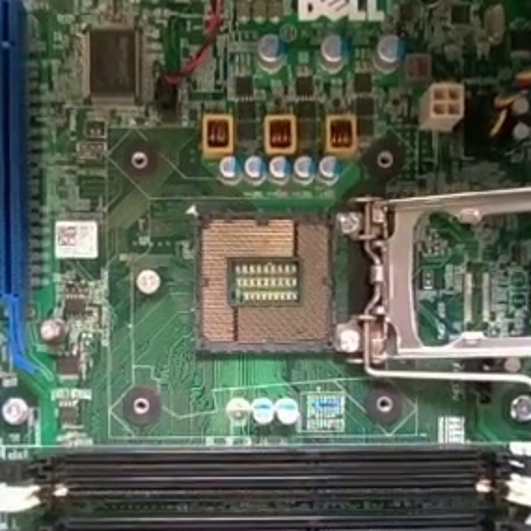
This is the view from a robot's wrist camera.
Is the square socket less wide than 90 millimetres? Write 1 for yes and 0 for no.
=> 1
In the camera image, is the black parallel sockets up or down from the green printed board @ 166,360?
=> Down.
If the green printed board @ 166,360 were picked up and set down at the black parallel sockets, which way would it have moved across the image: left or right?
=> Right.
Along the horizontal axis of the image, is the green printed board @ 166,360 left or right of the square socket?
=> Left.
